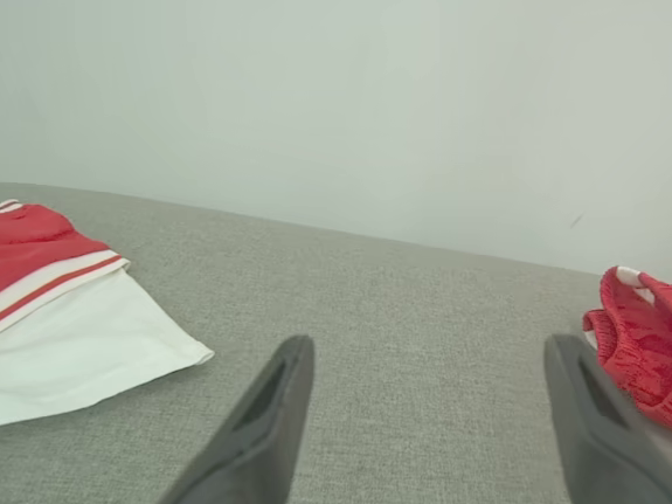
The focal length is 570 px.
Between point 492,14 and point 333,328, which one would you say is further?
point 492,14

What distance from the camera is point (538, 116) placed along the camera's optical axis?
2.015 ft

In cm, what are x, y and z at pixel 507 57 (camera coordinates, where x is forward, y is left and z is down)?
(59.6, -18.0, -20.1)

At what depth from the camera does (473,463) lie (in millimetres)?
251

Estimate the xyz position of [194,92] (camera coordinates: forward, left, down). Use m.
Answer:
(0.635, 0.141, -0.161)

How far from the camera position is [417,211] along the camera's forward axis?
26.10 inches

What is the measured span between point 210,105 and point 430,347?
41.3cm

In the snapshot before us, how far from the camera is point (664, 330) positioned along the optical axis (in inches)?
11.60

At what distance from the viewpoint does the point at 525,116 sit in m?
0.615

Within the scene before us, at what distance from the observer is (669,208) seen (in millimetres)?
637

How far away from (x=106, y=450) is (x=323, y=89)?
1.523 ft

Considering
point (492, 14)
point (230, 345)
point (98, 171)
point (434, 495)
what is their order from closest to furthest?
point (434, 495) < point (230, 345) < point (492, 14) < point (98, 171)

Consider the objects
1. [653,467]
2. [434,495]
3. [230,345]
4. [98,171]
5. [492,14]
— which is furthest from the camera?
[98,171]

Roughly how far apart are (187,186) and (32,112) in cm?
16.7

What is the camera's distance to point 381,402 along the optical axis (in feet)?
0.928

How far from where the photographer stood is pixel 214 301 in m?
0.357

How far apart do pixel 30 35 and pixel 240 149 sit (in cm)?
22.1

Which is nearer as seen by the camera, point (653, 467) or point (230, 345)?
point (653, 467)

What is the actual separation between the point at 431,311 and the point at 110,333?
0.192 metres

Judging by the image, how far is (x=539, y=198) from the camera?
0.646 m

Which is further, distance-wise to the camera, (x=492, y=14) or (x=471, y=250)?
(x=471, y=250)

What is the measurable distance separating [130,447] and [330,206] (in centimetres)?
45.1

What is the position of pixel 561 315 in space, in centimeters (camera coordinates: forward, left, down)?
(39.4, -16.6, 4.5)
